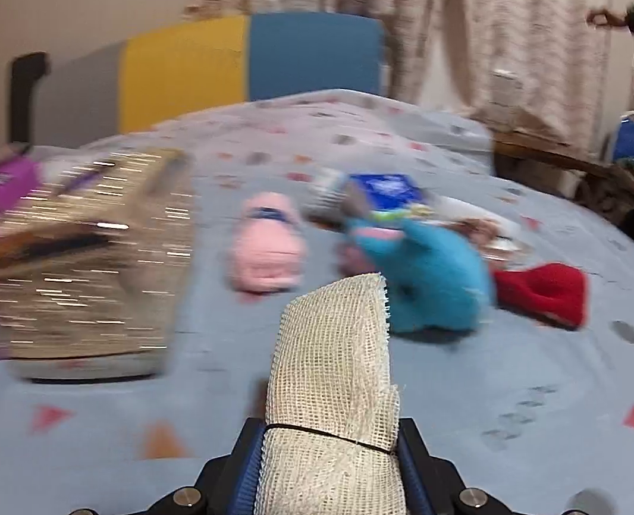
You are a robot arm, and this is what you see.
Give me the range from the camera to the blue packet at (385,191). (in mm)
330 mm.
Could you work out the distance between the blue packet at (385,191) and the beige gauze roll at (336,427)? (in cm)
26.4 cm.
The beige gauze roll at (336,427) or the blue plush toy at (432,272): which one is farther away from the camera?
The blue plush toy.
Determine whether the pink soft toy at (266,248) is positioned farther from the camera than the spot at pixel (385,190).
No.
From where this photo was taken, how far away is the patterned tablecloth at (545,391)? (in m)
0.179 m.
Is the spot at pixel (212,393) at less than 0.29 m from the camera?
Yes.
